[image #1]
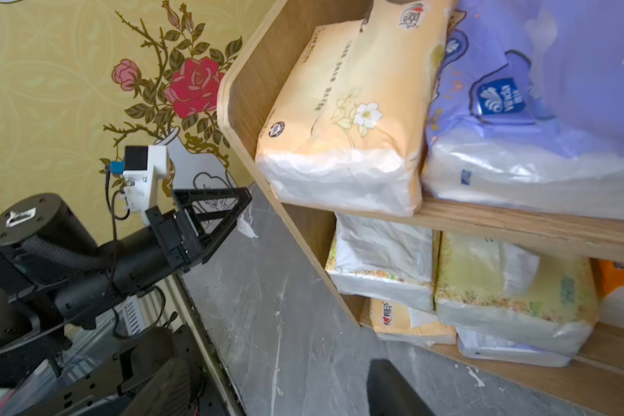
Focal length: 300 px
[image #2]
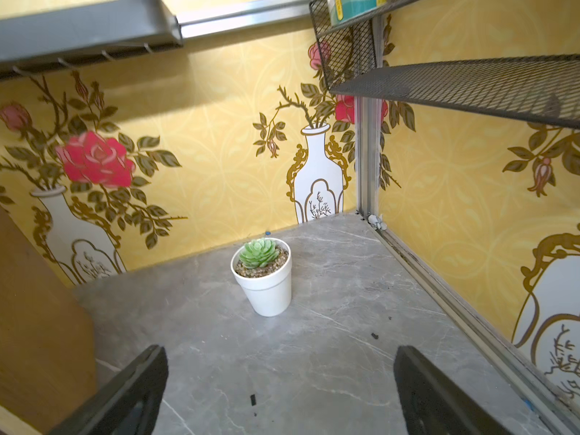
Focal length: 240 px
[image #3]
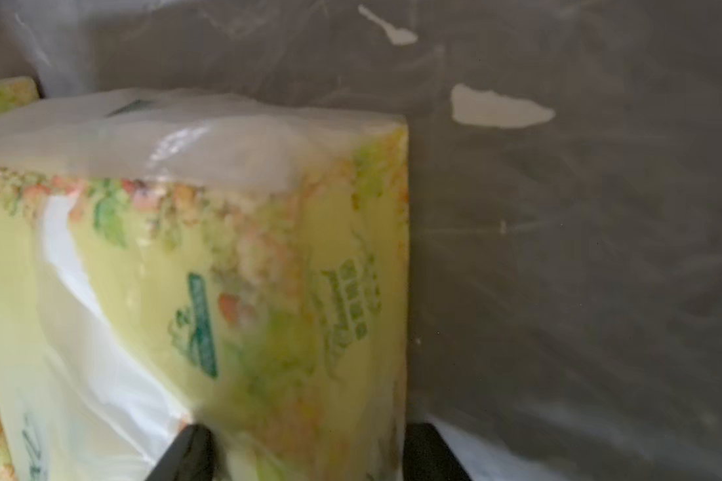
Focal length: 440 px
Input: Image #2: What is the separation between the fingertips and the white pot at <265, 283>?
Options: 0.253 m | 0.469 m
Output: 0.253 m
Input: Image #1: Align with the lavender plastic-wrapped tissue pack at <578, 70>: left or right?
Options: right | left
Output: right
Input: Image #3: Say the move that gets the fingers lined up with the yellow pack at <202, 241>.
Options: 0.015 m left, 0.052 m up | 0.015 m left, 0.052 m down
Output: 0.015 m left, 0.052 m up
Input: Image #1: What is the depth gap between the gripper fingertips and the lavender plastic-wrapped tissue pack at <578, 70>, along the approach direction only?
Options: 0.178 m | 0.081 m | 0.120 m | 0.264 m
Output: 0.081 m
